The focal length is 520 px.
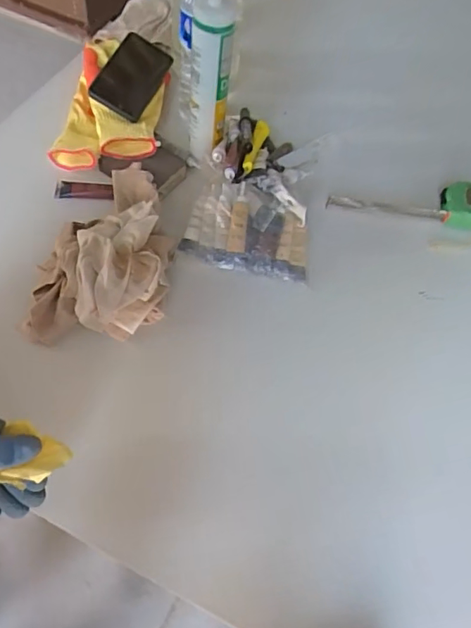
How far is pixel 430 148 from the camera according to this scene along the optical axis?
2.872ft

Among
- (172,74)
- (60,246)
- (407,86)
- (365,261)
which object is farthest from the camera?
(407,86)

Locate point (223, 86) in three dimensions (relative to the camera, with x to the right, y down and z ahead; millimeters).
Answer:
(-15, -278, 651)

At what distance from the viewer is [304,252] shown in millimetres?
667

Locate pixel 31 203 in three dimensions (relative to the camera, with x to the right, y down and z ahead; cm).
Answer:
(-26.8, -14.5, 68.6)

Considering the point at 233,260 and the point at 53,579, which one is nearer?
the point at 233,260

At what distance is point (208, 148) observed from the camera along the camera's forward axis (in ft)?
2.333

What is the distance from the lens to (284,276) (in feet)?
2.155

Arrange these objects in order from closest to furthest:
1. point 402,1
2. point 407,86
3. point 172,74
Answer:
point 172,74
point 407,86
point 402,1

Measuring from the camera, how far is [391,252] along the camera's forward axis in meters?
0.711

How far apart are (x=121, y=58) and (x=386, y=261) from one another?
0.499m

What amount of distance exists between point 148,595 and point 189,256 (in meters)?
0.853

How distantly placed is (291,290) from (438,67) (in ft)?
1.939

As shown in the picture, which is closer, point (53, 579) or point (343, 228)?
point (343, 228)

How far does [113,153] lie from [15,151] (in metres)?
0.138

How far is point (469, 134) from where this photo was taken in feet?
2.972

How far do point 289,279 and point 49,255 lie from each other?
29.7cm

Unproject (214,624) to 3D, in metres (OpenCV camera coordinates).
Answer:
(-0.046, 0.673, 1.086)

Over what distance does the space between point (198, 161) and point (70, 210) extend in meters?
0.189

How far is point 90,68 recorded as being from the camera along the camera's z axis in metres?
0.765

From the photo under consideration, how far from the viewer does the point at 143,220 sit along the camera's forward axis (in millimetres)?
642

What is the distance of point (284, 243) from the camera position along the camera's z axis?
656 mm

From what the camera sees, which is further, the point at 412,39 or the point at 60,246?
the point at 412,39
